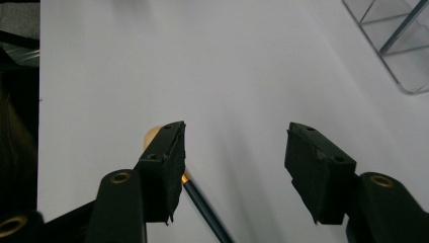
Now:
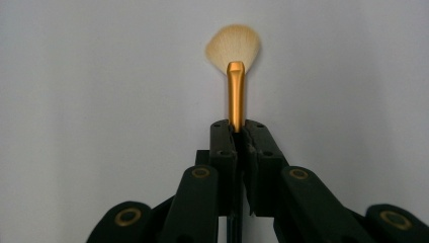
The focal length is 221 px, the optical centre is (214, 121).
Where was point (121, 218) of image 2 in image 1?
on the gripper
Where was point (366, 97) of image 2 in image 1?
[278, 142]
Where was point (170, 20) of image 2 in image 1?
[153, 116]
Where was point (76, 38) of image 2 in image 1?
[96, 135]
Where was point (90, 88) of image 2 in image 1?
[105, 164]
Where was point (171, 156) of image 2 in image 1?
hidden
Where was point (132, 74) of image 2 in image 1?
[131, 151]
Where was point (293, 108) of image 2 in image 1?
[234, 156]
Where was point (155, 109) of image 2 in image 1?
hidden
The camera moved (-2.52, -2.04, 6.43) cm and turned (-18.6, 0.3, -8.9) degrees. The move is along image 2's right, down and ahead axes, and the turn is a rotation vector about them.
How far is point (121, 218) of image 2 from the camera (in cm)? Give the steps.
Match in image 1: it moves with the camera, so can't triangulate
Depth by eye ≈ 5.4 cm
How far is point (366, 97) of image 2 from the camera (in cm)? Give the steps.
Match in image 1: (278, 142)
Lens distortion: small
With the camera's turn undone = (278, 142) rotated by (18.6, -0.3, 8.9) degrees = (279, 79)
Parallax in x = 279 - 366 = -87 px
Pixels from centre = 279 - 214 = 65 px
Depth = (focal length · move right - pixels from centre · move ahead) / parallax = (221 · (-2.52) - 65 · 6.43) / (-87) = (-556.92 - 417.95) / (-87) = -974.87 / (-87) = 11.2 cm
